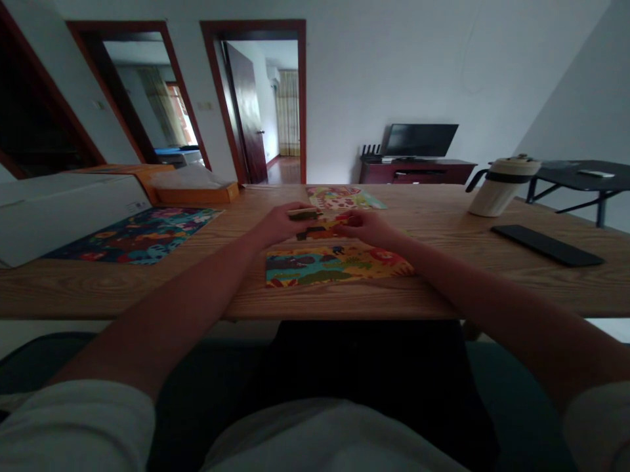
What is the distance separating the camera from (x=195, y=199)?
0.649 meters

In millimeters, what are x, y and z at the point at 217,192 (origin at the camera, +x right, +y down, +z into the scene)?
(-311, -184, 644)

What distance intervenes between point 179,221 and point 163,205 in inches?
7.15

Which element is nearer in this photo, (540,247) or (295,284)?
(295,284)

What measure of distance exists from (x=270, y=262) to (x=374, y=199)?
1.640 feet

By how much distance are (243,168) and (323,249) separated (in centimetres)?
286.1

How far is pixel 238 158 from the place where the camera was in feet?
8.611

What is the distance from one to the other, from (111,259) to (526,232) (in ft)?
2.926

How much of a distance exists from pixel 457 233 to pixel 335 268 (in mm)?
334

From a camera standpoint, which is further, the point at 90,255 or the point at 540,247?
the point at 540,247

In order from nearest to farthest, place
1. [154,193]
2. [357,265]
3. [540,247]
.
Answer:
[357,265] < [540,247] < [154,193]

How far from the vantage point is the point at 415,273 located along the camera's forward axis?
0.361 meters

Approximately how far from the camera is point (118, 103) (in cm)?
193.1

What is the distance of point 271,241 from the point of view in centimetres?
33.1

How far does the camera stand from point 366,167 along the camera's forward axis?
2.675 m

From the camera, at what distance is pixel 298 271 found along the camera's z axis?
0.362 m

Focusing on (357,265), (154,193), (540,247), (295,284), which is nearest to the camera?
(295,284)

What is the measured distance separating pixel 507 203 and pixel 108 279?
35.33 inches

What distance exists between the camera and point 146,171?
60.3 centimetres

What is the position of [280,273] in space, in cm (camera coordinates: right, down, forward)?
(-5.9, 8.5, 35.7)

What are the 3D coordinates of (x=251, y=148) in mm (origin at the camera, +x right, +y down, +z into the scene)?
(-908, -1641, 2881)

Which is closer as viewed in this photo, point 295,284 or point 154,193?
point 295,284

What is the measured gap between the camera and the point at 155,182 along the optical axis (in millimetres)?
596
